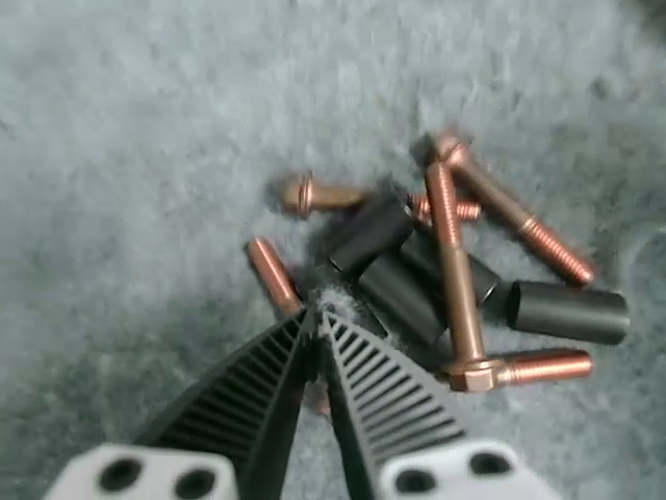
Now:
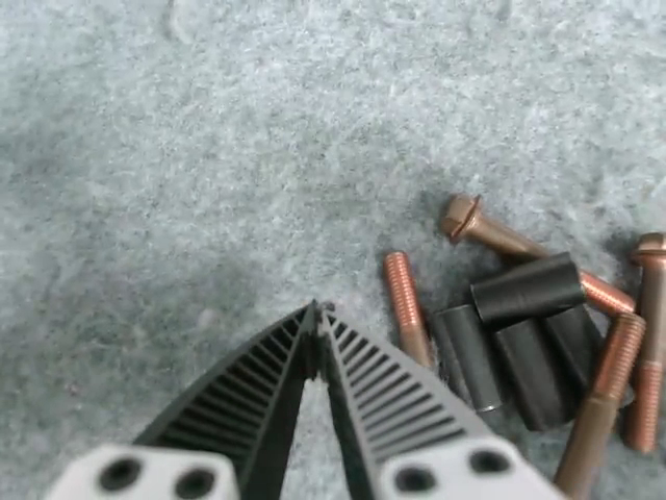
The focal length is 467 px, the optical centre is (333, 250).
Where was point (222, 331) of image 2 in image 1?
[125, 370]
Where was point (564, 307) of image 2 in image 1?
[406, 232]
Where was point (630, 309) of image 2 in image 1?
[473, 213]
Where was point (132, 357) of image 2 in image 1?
[53, 423]
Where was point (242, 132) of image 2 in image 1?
[91, 186]
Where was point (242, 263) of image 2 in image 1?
[125, 302]
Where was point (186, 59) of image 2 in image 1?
[22, 141]
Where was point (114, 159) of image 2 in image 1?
out of view
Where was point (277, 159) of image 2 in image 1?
[129, 199]
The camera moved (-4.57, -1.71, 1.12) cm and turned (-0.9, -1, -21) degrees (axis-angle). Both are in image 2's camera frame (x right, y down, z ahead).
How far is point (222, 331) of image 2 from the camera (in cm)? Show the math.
Match in image 1: (125, 370)
Lens distortion: small
Without the rotation = (125, 370) rotated by (0.9, 1, 21) degrees = (108, 281)
Disparity in x = 108 - 222 = -114 px
Pixels from centre = 108 - 333 = -225 px
Depth = (focal length × move right - pixels from centre × move ahead) / disparity = (467 × (-4.57) - (-225) × 1.12) / (-114) = (-2134.19 - (-252)) / (-114) = -1882.19 / (-114) = 16.5 cm
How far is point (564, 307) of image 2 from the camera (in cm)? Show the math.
Match in image 1: (406, 232)
Lens distortion: small
Without the rotation = (406, 232) rotated by (0.9, 1, 21) degrees = (417, 254)
Disparity in x = 417 - 564 = -147 px
Pixels from centre = 417 - 333 = 84 px
Depth = (focal length × move right - pixels from centre × move ahead) / disparity = (467 × (-4.57) - 84 × 1.12) / (-147) = (-2134.19 - 94.08) / (-147) = -2228.27 / (-147) = 15.2 cm
